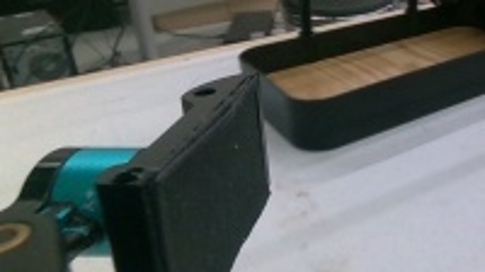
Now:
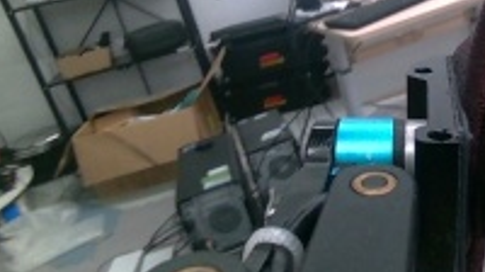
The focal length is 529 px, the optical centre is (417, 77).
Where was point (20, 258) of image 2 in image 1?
out of view
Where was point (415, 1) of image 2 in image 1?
out of view
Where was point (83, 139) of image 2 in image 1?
out of view
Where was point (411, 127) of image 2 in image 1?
moved
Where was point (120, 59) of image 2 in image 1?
out of view
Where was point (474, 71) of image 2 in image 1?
moved
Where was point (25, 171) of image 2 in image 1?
out of view
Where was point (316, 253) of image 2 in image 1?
on the gripper
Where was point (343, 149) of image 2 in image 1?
moved
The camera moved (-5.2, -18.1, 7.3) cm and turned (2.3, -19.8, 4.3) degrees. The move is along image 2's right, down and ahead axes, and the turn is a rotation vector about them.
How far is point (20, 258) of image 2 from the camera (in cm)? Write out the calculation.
Same point in image 1: out of view, so can't triangulate
Estimated depth ≈ 191.4 cm
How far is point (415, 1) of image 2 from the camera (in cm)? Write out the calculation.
Same point in image 1: out of view, so can't triangulate
Estimated depth ≈ 150.7 cm
